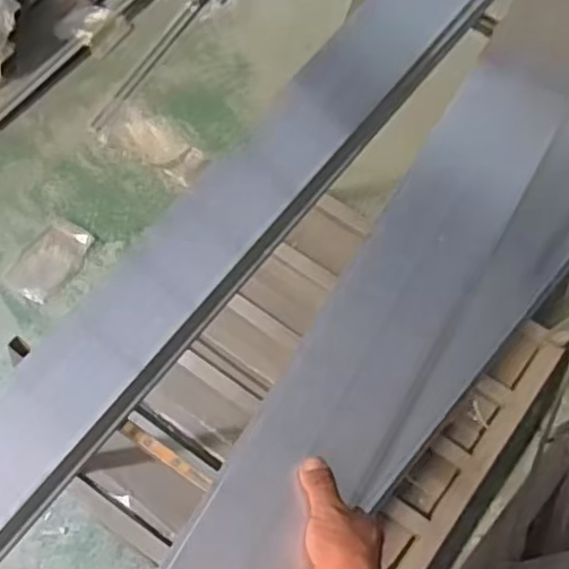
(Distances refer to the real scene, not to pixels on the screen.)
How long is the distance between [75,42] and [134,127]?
10.68 inches

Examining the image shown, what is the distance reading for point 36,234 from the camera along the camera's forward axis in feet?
5.256

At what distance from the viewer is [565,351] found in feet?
5.252

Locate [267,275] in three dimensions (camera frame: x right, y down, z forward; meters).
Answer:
(-0.045, -0.011, 1.533)

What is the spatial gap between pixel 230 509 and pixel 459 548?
39.93 inches

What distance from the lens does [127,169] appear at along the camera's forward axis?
173.6cm

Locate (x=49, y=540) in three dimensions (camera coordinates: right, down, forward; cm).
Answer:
(-46.8, 50.8, 130.1)

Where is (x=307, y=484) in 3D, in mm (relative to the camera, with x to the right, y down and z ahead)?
(18, 172, 602)

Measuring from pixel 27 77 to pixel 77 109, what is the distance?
15.6 cm

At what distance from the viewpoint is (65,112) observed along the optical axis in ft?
5.720

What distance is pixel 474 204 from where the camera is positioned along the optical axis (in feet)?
2.559

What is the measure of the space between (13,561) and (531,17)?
1191mm

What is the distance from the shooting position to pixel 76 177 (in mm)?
1693

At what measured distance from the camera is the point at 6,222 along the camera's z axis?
160.1cm

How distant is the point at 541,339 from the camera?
1.645m

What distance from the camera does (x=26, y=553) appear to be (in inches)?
50.29
